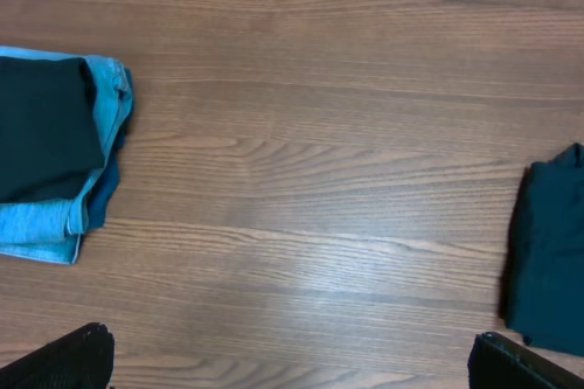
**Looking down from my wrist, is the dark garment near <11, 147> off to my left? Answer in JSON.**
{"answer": true}

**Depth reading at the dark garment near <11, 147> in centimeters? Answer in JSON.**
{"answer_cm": 39.4}

